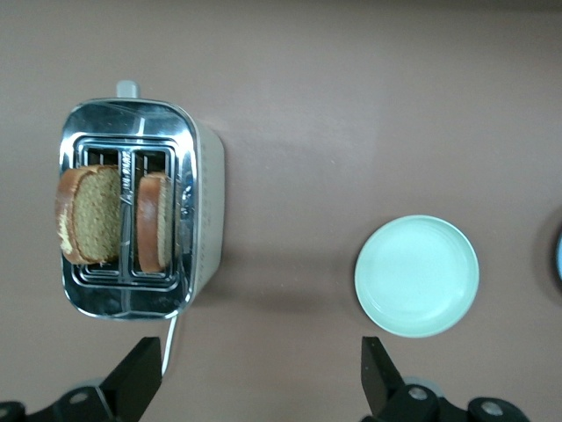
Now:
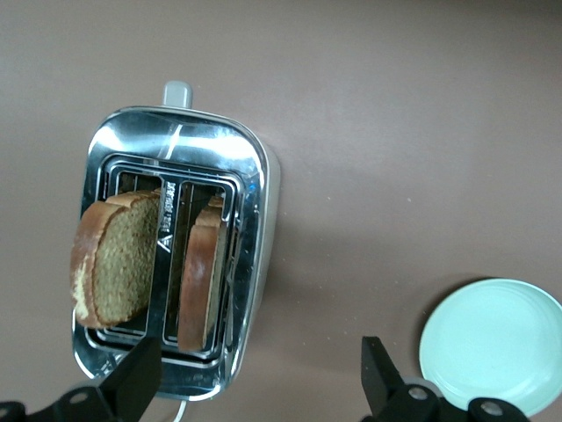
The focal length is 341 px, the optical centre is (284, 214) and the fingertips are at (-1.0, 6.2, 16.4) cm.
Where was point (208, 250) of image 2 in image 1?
[154, 192]
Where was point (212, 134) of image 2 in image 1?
[152, 113]
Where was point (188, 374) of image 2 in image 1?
[154, 298]
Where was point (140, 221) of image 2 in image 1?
[106, 185]
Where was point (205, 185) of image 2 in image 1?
[153, 153]
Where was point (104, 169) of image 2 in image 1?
[75, 148]
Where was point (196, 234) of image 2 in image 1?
[144, 181]
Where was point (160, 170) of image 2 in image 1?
[117, 144]
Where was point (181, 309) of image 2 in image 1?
[139, 238]
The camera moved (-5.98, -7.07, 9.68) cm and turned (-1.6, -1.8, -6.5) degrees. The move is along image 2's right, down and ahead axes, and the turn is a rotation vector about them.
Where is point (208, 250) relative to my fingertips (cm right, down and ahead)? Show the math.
In image 1: (154, 192)
Lens distortion: small
Corrected for the turn = (154, 192) rotated by (1.6, 1.8, 6.5) degrees = (170, 169)
Parallax in y = 169 - 250 = -81 px
Pixels from centre = 169 - 214 = -45 px
Depth = (focal length * move down - pixels from centre * move ahead) / parallax = (341 * (-7.07) - (-45) * 9.68) / (-81) = (-2410.87 - (-435.6)) / (-81) = -1975.27 / (-81) = 24.4 cm
Right of the camera = (x - centre x) * depth / focal length = (208 - 284) * 24.4 / 341 = -5.4 cm
Down from the camera = (y - centre y) * depth / focal length = (250 - 214) * 24.4 / 341 = 2.6 cm
Offset = (right, down, depth) - fingertips = (-5.4, 2.6, 24.4) - (-1.0, 6.2, 16.4) = (-4.4, -3.6, 8.0) cm
Between the fingers? no
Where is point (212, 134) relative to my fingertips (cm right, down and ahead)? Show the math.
In image 1: (152, 113)
Lens distortion: small
Corrected for the turn = (152, 113) rotated by (1.6, 1.8, 6.5) degrees = (176, 90)
Parallax in y = 90 - 134 = -44 px
Pixels from centre = 90 - 214 = -124 px
Depth = (focal length * move down - pixels from centre * move ahead) / parallax = (341 * (-7.07) - (-124) * 9.68) / (-44) = (-2410.87 - (-1200.32)) / (-44) = -1210.55 / (-44) = 27.5 cm
Right of the camera = (x - centre x) * depth / focal length = (212 - 284) * 27.5 / 341 = -5.8 cm
Down from the camera = (y - centre y) * depth / focal length = (134 - 214) * 27.5 / 341 = -6.5 cm
Offset = (right, down, depth) - fingertips = (-5.8, -6.5, 27.5) - (-1.0, 6.2, 16.4) = (-4.8, -12.7, 11.1) cm
Between the fingers? no
